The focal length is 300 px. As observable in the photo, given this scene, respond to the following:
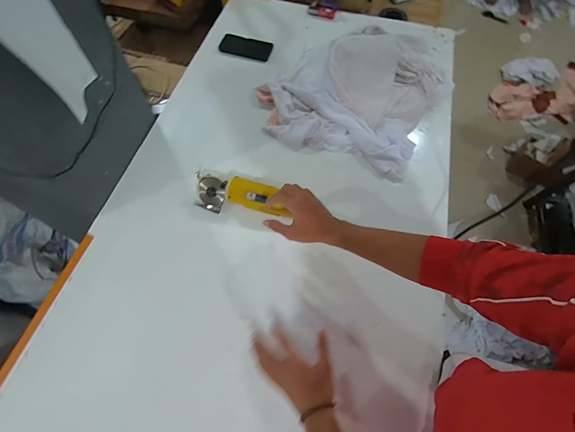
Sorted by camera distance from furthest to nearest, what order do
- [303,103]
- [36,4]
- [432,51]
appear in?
1. [432,51]
2. [303,103]
3. [36,4]

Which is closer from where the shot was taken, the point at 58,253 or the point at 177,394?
the point at 177,394

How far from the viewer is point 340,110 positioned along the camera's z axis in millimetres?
802

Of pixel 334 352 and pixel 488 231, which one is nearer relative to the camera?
pixel 334 352

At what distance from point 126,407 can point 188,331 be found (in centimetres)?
18.2

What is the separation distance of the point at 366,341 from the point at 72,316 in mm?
580

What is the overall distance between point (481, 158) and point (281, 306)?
1664 mm

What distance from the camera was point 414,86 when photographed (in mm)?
832

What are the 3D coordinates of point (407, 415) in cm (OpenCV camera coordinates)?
(21.4, 35.3, 52.9)

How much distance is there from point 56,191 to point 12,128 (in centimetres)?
16.0

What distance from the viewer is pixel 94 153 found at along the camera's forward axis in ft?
2.06

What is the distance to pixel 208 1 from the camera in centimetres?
122.9

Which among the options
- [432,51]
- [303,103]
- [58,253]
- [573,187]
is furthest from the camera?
[573,187]

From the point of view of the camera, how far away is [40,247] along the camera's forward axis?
120.7 cm

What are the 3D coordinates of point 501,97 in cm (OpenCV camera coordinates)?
(133.9, -73.9, 186.2)

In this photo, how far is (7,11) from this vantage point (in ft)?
1.36

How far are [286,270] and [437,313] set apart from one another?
31.8 cm

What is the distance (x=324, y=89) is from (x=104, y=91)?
53.1 cm

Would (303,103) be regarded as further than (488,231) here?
No

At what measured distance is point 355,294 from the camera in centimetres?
61.2

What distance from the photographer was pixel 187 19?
4.019 feet

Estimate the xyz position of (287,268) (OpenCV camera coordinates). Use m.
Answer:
(0.000, 0.114, 0.651)

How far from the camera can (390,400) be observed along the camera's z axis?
539 mm
